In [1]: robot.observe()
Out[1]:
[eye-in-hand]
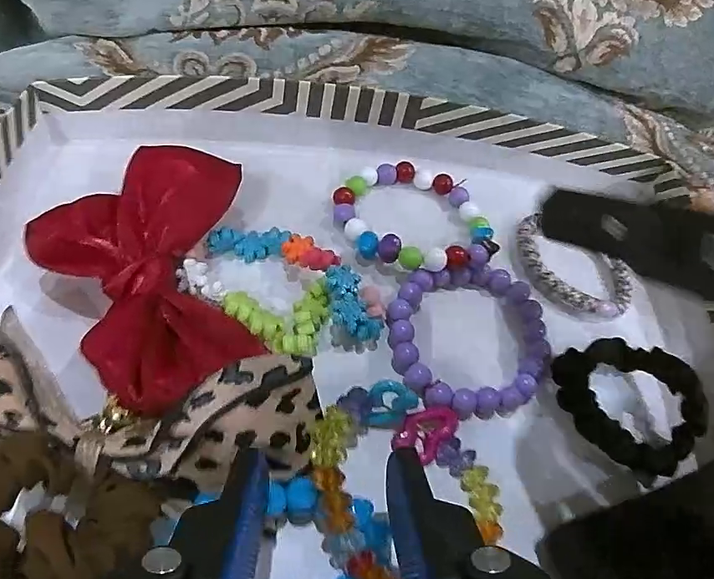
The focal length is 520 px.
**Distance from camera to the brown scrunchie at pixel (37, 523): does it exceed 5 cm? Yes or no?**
Yes

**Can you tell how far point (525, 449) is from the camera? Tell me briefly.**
The image puts point (525, 449) at a depth of 16.9 cm.

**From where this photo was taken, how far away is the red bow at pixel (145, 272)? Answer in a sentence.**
From the lens, the red bow at pixel (145, 272) is about 15.8 cm away.

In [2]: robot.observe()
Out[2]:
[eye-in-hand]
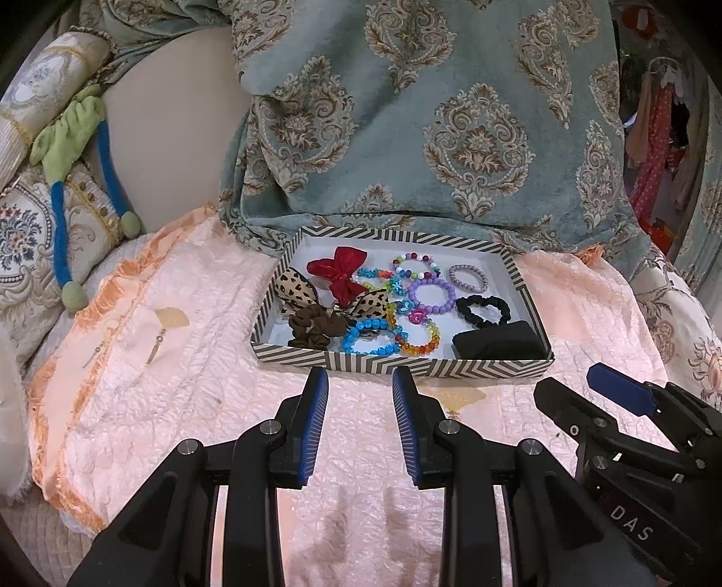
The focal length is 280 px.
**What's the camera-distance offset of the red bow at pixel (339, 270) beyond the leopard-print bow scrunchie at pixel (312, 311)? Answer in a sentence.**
The difference in camera distance, the red bow at pixel (339, 270) minus the leopard-print bow scrunchie at pixel (312, 311), is 6.5 cm.

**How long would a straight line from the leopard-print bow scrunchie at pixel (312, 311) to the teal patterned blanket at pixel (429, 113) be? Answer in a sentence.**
The distance from the leopard-print bow scrunchie at pixel (312, 311) to the teal patterned blanket at pixel (429, 113) is 37.7 cm.

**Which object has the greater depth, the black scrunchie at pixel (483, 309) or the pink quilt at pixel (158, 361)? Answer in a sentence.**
Of the black scrunchie at pixel (483, 309) and the pink quilt at pixel (158, 361), the more distant from the viewpoint is the black scrunchie.

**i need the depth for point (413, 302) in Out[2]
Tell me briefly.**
Point (413, 302) in Out[2] sits 33.9 cm from the camera.

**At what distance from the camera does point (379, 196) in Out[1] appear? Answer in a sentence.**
The distance between the lens and point (379, 196) in Out[1] is 22.2 cm.

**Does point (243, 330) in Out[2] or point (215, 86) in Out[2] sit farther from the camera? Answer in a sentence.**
Of point (243, 330) in Out[2] and point (215, 86) in Out[2], the one with the larger depth is point (215, 86) in Out[2].

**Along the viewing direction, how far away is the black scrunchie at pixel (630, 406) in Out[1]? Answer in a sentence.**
The z-distance from the camera to the black scrunchie at pixel (630, 406) in Out[1] is 18.6 cm.

